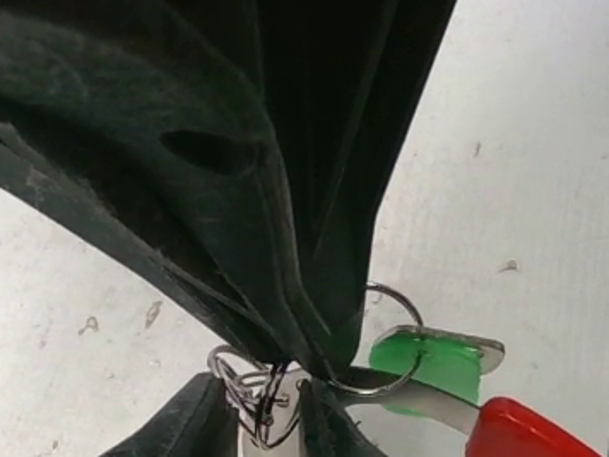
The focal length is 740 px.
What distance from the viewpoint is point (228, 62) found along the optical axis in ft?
0.178

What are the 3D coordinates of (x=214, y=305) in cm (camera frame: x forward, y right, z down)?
(11.0, -1.4, 1.2)

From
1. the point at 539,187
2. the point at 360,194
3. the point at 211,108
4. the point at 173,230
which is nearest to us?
the point at 211,108

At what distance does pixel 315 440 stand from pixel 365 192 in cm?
4.1

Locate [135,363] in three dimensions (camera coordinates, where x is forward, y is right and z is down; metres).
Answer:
(0.253, -0.059, 0.047)

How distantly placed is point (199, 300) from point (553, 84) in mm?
220

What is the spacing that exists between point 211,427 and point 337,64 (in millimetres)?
55

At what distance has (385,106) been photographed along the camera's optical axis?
0.377ft

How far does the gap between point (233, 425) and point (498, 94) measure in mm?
203

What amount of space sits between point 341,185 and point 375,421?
138 millimetres

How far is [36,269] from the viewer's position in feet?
0.924

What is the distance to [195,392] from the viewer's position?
0.414ft

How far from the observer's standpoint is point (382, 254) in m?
0.261

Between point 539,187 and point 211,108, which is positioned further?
point 539,187

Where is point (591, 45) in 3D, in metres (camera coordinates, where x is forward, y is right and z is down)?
(0.296, 0.110, -0.070)

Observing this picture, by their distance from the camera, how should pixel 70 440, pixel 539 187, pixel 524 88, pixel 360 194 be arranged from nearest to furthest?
1. pixel 360 194
2. pixel 70 440
3. pixel 539 187
4. pixel 524 88

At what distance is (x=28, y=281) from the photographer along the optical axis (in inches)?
11.01

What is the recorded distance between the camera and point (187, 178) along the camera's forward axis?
0.241 feet

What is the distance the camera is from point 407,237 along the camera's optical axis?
0.263 m

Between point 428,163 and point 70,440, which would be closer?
point 70,440

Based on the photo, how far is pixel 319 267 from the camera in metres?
0.107

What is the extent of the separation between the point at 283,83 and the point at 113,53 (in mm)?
46

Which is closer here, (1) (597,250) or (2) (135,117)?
(2) (135,117)
